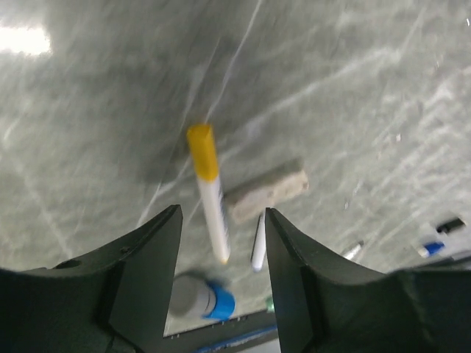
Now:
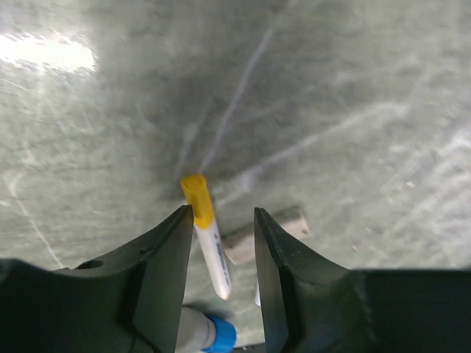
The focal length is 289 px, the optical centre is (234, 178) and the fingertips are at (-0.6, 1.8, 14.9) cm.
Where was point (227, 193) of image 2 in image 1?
[231, 145]
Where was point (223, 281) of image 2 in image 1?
[224, 243]
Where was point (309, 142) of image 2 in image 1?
[311, 89]
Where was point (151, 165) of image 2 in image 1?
[156, 113]
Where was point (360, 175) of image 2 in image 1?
[354, 127]
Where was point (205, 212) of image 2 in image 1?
[209, 165]
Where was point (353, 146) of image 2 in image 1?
[350, 95]
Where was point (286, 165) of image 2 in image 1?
[288, 114]
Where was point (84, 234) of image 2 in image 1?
[82, 196]
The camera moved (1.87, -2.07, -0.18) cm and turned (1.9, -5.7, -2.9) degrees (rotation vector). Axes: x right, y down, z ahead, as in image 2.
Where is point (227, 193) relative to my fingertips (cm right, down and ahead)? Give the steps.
Match in image 1: (231, 145)
Lens distortion: small
Without the rotation = (231, 145) rotated by (-1.9, 5.7, 2.9) degrees = (261, 155)
Parallax in y = 155 − 193 = -38 px
Pixels from centre = 155 − 178 = -23 px
Depth = (focal length × move down − pixels from centre × move ahead) ÷ parallax = (289 × (-2.07) − (-23) × (-0.18)) ÷ (-38) = (-598.23 − 4.14) ÷ (-38) = -602.37 ÷ (-38) = 15.9 cm
Right of the camera = (x − centre x) × depth ÷ focal length = (227 − 234) × 15.9 ÷ 289 = -0.4 cm
Down from the camera = (y − centre y) × depth ÷ focal length = (193 − 178) × 15.9 ÷ 289 = 0.8 cm
From the fingertips = (right, down, depth) − fingertips = (-0.4, 0.8, 15.9) − (-0.6, 1.8, 14.9) = (0.2, -1.0, 1.0) cm
Between the fingers? maybe
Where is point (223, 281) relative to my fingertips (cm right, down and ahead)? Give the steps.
Match in image 1: (224, 243)
Lens distortion: small
Without the rotation = (224, 243) rotated by (-1.9, 5.7, 2.9) degrees = (249, 253)
Parallax in y = 253 − 281 = -28 px
Pixels from centre = 253 − 178 = 75 px
Depth = (focal length × move down − pixels from centre × move ahead) ÷ parallax = (289 × (-2.07) − 75 × (-0.18)) ÷ (-28) = (-598.23 − (-13.5)) ÷ (-28) = -584.73 ÷ (-28) = 20.9 cm
Right of the camera = (x − centre x) × depth ÷ focal length = (223 − 234) × 20.9 ÷ 289 = -0.8 cm
Down from the camera = (y − centre y) × depth ÷ focal length = (281 − 178) × 20.9 ÷ 289 = 7.4 cm
From the fingertips = (right, down, depth) − fingertips = (-0.8, 7.4, 20.9) − (-0.6, 1.8, 14.9) = (-0.2, 5.6, 6.0) cm
Between the fingers? no
